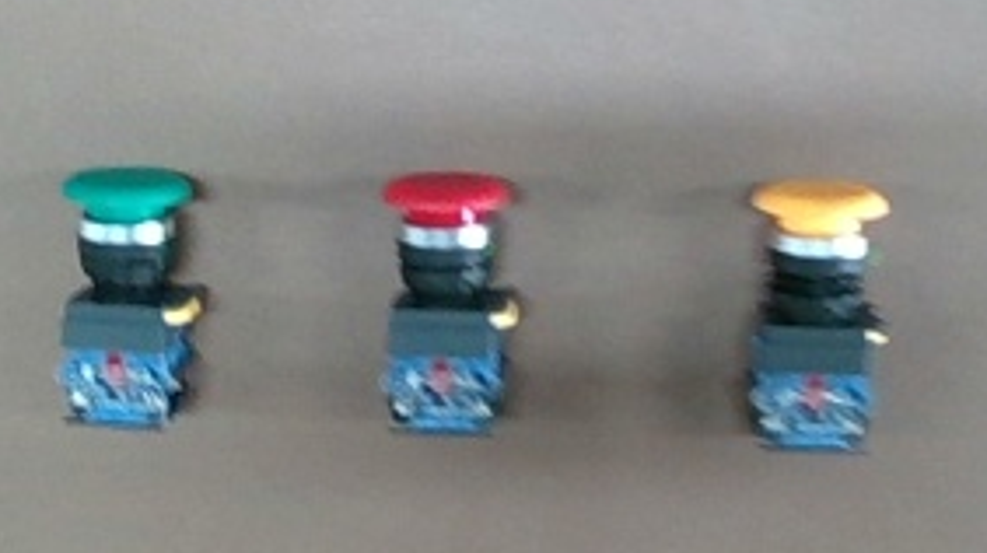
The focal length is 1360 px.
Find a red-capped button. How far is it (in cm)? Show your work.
Position in the image: (435, 197)
Opposite edges: (386, 199), (512, 199)
Apparent size = 512 - 386 = 126 px
True size ≈ 3.8 cm
Distance = focal length · true size / apparent size = 1360 · 3.8 / 126 = 41.0 cm
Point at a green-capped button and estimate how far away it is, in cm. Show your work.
Position in the image: (110, 190)
Opposite edges: (68, 196), (190, 196)
Apparent size = 190 - 68 = 122 px
True size ≈ 3.6 cm
Distance = focal length · true size / apparent size = 1360 · 3.6 / 122 = 40.1 cm
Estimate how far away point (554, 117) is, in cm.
43.1
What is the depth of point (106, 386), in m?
0.422
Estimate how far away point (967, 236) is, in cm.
43.2
